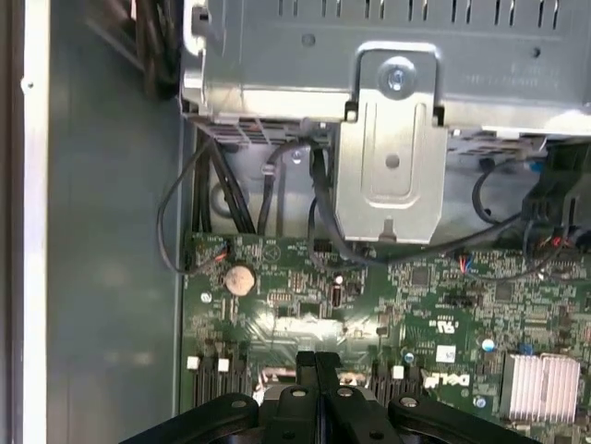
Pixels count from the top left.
Tell me the distance from the viewpoint to the point at column 261, row 175. Approximately 26.7 centimetres
Nearer to camera: the point at column 140, row 368, or the point at column 493, row 108? The point at column 493, row 108
Range to the point at column 465, row 152? Approximately 23.6 centimetres
For this image, determine the depth of the point at column 429, row 377. Approximately 23.5 centimetres
Find the distance between the point at column 409, row 54 and the camera. Approximately 16.1 centimetres
Camera-to-point at column 480, row 79 range? Approximately 16.2 centimetres
Tell me the distance between the point at column 261, row 175 and the point at column 480, row 79. Approximately 15.2 centimetres
